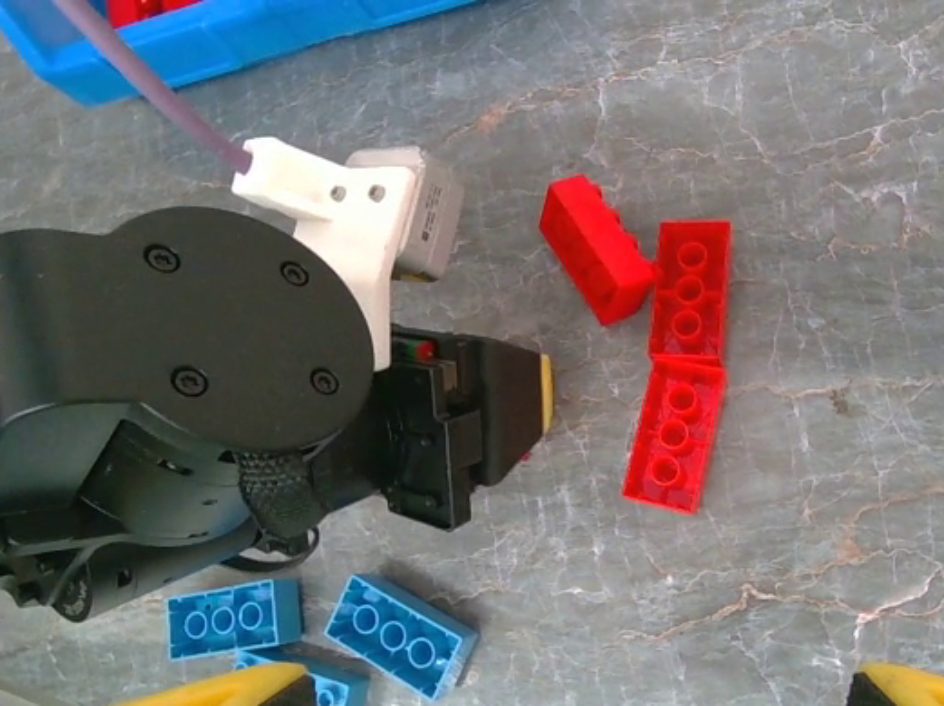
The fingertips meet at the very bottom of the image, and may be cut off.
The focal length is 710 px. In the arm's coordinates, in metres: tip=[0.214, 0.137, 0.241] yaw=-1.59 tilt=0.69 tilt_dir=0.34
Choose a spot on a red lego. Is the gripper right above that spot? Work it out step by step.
Red lego: pixel (582, 230)
Going straight down, the gripper lands at: (721, 602)
Error right in the picture ≈ -0.052 m
Error up in the picture ≈ 0.164 m
Picture right, in the arm's axes = (cos(yaw), sin(yaw)) = (cos(-1.59), sin(-1.59)) = (-0.019, -1.000)
Picture up, in the arm's axes = (-sin(yaw), cos(yaw)) = (1.000, -0.019)
Move = error right × picture right + error up × picture up = -0.052 × (-0.019, -1.000) + 0.164 × (1.000, -0.019) = (0.165, 0.049) m
New position = tip + move = (0.214, 0.137) + (0.165, 0.049) = (0.379, 0.186) m
Distance to move = √(0.165² + 0.049²) = 0.172 m
Lined up (within 0.02 m)? 0.172 ≥ 0.02, so no
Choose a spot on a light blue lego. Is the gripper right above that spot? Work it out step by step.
Light blue lego: pixel (341, 692)
Going straight down, the gripper lands at: (721, 602)
Error right in the picture ≈ -0.175 m
Error up in the picture ≈ -0.043 m
Picture right, in the arm's axes = (cos(yaw), sin(yaw)) = (cos(-1.59), sin(-1.59)) = (-0.019, -1.000)
Picture up, in the arm's axes = (-sin(yaw), cos(yaw)) = (1.000, -0.019)
Move = error right × picture right + error up × picture up = -0.175 × (-0.019, -1.000) + (-0.043) × (1.000, -0.019) = (-0.040, 0.176) m
New position = tip + move = (0.214, 0.137) + (-0.040, 0.176) = (0.174, 0.313) m
Distance to move = √((-0.040)² + 0.176²) = 0.180 m
Lined up (within 0.02 m)? 0.180 ≥ 0.02, so no
